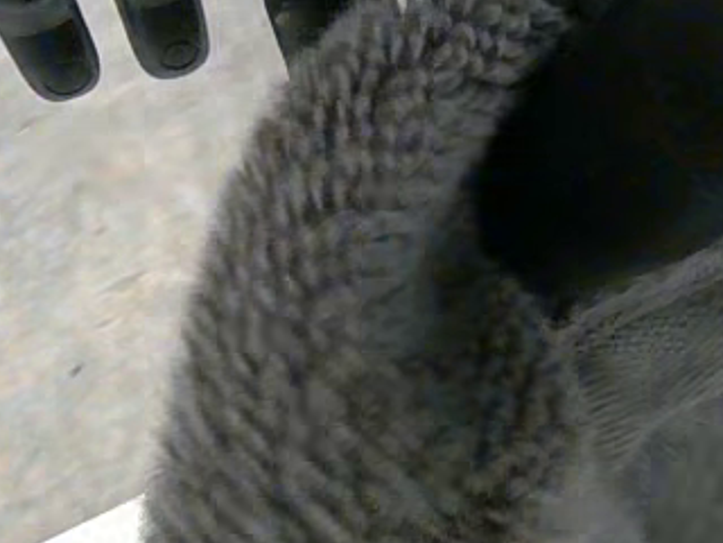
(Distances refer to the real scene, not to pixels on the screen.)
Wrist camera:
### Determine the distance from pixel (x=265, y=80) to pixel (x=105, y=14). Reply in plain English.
The distance of pixel (x=265, y=80) from pixel (x=105, y=14) is about 11.4 centimeters.

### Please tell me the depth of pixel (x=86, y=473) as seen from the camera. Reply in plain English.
Seen from the camera, pixel (x=86, y=473) lies at a depth of 62.7 centimeters.

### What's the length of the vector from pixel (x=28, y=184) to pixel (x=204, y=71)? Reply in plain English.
The real-world distance between pixel (x=28, y=184) and pixel (x=204, y=71) is approximately 14.1 centimeters.

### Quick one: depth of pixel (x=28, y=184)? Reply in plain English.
Seen from the camera, pixel (x=28, y=184) lies at a depth of 60.7 centimeters.

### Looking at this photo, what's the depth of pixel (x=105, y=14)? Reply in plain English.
The depth of pixel (x=105, y=14) is 61.5 centimeters.

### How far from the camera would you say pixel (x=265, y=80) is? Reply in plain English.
The depth at pixel (x=265, y=80) is 65.4 centimeters.

